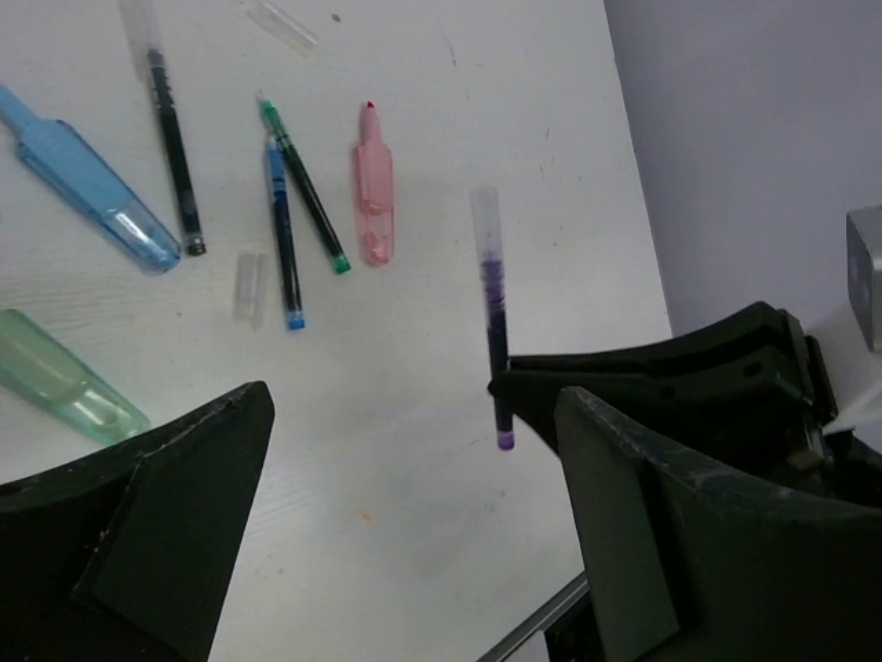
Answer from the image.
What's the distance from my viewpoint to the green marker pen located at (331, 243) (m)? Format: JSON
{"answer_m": 0.351}

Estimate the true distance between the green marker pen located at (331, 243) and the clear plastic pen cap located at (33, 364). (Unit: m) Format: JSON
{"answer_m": 0.175}

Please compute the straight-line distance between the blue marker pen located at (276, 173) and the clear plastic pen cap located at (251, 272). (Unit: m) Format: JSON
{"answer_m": 0.063}

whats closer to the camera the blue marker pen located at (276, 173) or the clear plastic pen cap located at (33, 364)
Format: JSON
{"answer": "clear plastic pen cap"}

